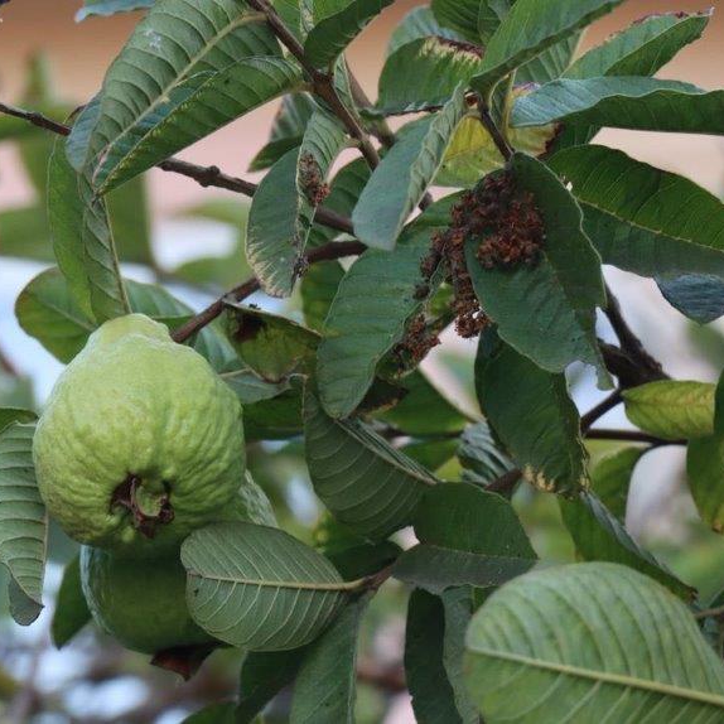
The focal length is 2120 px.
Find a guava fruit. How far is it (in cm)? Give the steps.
Position in the image: (138, 442)
Endpoints: (130, 553), (145, 318)
Size in the image = √((145 − 130)² + (553 − 318)²) = 235 px
Physical size ≈ 7.9 cm
Depth = focal length × physical size ÷ size in the image = 2120 × 7.9 ÷ 235 = 71.3 cm
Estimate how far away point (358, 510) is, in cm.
75.8
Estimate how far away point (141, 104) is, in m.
0.707
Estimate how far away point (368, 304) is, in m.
0.733
